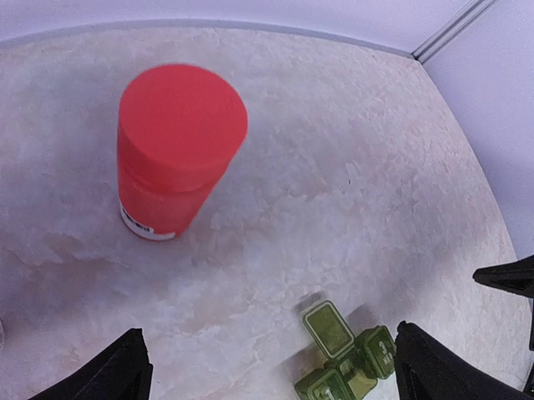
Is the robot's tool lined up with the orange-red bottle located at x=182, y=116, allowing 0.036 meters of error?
no
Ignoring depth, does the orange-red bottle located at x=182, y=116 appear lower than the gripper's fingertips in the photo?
no
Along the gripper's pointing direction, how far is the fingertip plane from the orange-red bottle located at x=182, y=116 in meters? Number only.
0.044
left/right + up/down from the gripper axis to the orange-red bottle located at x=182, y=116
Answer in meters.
0.033 left and 0.070 up
